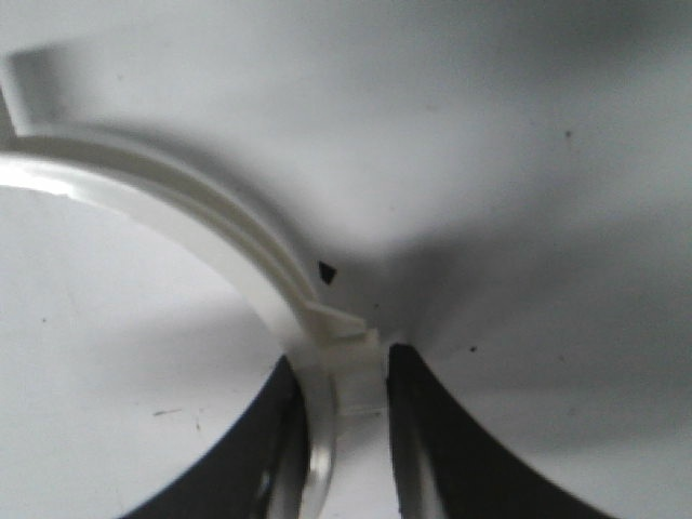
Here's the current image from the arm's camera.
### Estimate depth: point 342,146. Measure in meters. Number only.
0.119

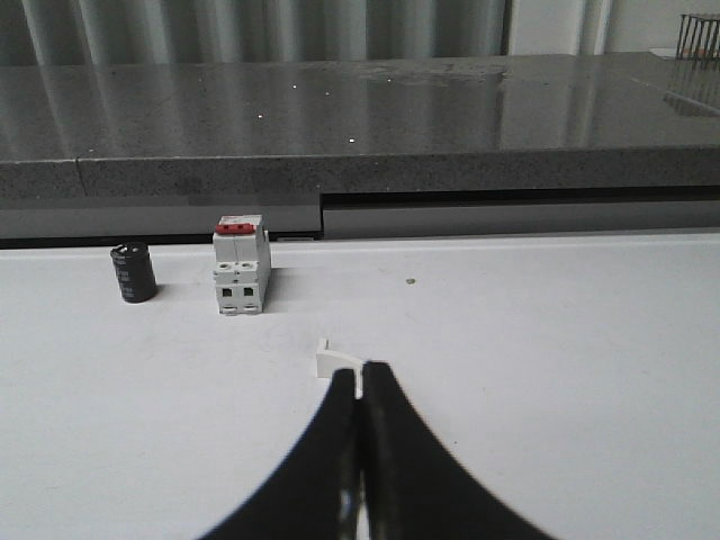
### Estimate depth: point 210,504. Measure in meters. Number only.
0.305

